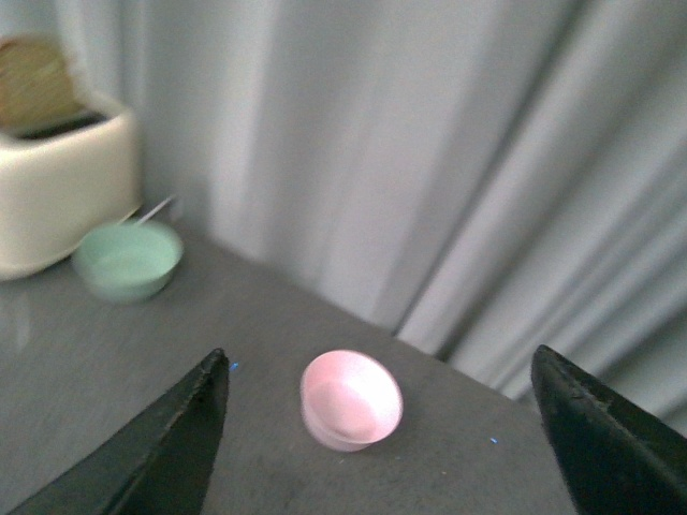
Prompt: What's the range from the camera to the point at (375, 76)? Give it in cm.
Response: Roughly 47 centimeters.

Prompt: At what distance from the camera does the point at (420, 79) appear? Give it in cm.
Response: Its depth is about 45 centimeters.

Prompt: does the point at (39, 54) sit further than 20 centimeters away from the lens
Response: yes

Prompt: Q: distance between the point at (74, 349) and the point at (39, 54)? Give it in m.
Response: That's roughly 0.35 meters.

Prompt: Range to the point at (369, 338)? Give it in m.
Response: The point at (369, 338) sits about 0.61 meters away.

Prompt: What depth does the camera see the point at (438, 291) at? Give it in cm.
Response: 58 centimeters or so.

